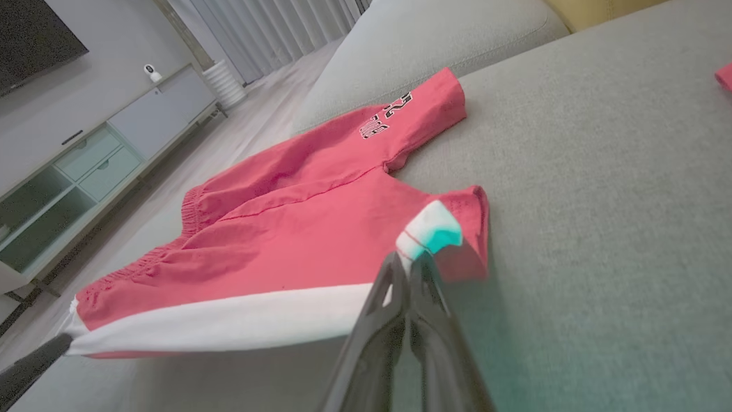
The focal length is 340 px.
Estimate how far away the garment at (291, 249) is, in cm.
22.7
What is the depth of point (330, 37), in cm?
353.6
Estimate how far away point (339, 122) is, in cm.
35.5
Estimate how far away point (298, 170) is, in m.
0.35
